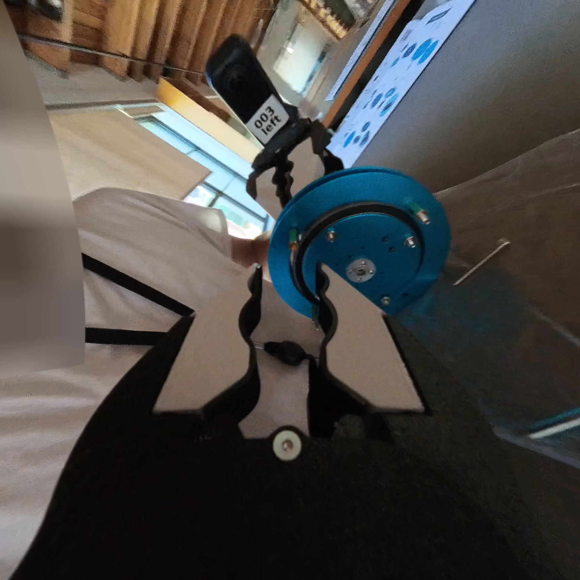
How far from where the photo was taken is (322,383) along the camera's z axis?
72 millimetres

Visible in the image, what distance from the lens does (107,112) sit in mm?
2989

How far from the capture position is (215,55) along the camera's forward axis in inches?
8.14

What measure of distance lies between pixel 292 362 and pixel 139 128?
418.9 centimetres

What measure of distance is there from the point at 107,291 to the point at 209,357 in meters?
0.24

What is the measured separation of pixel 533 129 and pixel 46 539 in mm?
294

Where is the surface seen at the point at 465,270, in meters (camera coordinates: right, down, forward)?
(0.119, -0.013, 0.165)

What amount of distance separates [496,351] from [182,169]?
3.78 m

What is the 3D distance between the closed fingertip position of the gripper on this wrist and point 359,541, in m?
0.13

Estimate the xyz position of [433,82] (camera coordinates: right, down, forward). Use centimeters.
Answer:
(19.6, -28.3, 33.1)

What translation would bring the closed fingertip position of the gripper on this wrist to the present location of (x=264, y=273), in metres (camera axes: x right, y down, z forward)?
(-0.046, -0.015, 0.298)

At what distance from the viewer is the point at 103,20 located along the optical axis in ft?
10.40

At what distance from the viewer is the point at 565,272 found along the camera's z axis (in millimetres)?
119

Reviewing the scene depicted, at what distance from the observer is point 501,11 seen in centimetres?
27.0

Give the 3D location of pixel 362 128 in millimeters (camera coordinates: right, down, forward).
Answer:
(146, -326, 493)

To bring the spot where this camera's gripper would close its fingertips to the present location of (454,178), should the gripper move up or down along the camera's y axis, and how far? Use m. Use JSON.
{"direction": "up", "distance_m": 0.083}

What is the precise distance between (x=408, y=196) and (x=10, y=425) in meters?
0.31

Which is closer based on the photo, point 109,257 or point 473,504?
point 473,504

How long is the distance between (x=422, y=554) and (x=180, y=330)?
0.08 m

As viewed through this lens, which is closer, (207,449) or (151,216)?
(207,449)

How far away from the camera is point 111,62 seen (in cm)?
347.1

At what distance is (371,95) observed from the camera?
54.0 centimetres

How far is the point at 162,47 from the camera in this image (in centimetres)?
396.1

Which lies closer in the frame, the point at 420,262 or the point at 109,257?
the point at 420,262

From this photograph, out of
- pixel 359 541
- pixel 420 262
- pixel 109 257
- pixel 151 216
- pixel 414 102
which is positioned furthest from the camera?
pixel 414 102

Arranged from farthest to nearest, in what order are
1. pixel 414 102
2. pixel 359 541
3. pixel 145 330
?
1. pixel 414 102
2. pixel 145 330
3. pixel 359 541

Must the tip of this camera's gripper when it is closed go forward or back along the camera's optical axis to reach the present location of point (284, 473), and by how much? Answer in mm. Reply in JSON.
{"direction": "back", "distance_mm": 104}
